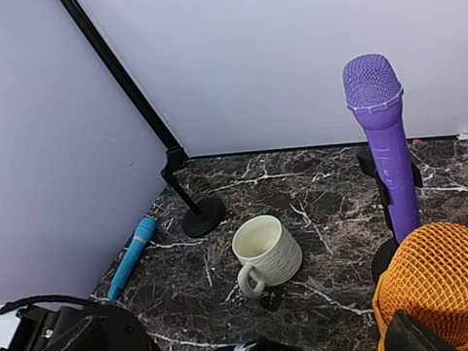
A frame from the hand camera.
Operator: To drag a selection box from the center of the purple microphone near 374,91 to the center of the orange microphone near 439,280 in top-origin pixel coordinates, would the y displacement be negative or positive? Answer in JSON.
Robot: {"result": "positive"}
Operator: If this image were projected onto a thin screen and watched from behind the screen, would the white mug appear to the left or right of the orange microphone near 439,280? Answer in JSON.
Robot: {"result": "right"}
Operator: To crop this photo so the purple microphone near 374,91 is cut out but the white mug stays in, which side should be trimmed: right or left? Answer in JSON.
Robot: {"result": "right"}
Operator: Which side of the orange microphone near 439,280 do I nudge, right or left, so it ends up closer to the middle of the image? Answer in JSON.
Robot: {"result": "right"}
Operator: If the gripper ignored the item closer to the image's bottom edge, which of the white mug or the purple microphone near 374,91 would it pick? Answer in JSON.
Robot: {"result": "the purple microphone"}
Operator: Which of the orange microphone near 439,280 or the white mug could the wrist camera touch with a longer straight move? Answer in JSON.
Robot: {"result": "the white mug"}
